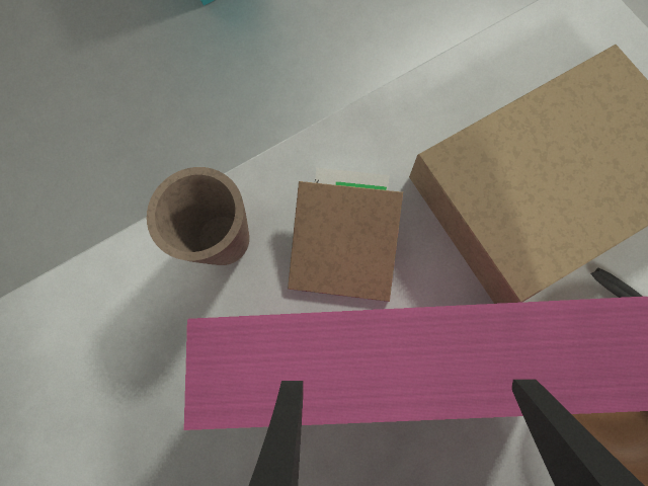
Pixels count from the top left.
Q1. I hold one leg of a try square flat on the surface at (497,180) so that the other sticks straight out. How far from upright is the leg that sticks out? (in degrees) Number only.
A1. 0

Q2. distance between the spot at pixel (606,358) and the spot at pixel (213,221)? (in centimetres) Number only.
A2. 24

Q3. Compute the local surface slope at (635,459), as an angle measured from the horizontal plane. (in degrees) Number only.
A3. 44

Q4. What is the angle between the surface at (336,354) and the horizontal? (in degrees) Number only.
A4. 0

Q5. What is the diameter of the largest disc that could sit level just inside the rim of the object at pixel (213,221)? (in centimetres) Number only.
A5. 5

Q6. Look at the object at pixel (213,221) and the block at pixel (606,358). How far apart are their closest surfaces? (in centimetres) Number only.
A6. 4

